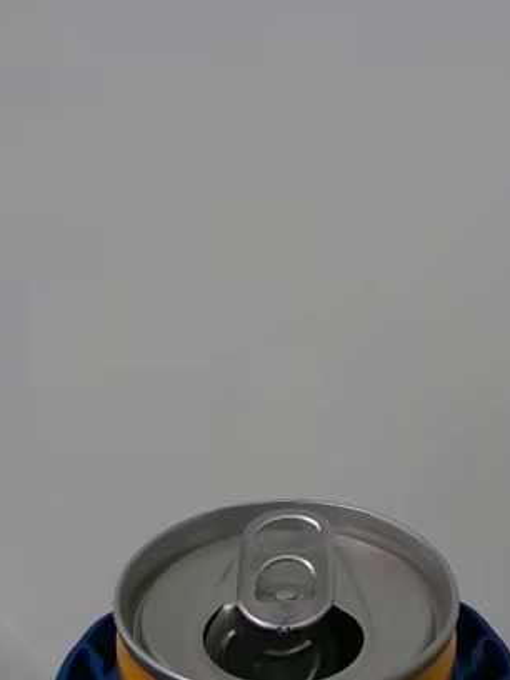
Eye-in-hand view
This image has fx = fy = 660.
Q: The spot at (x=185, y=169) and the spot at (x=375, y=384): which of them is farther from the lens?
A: spot at (x=185, y=169)
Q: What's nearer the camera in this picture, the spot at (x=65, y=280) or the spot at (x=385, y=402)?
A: spot at (x=385, y=402)
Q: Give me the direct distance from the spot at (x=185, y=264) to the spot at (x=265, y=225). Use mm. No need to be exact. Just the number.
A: 67
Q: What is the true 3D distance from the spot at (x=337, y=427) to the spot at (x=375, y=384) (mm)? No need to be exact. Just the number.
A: 37
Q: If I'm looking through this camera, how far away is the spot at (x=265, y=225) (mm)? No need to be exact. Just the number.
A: 376
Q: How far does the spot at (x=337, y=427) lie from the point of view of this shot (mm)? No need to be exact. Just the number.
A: 363
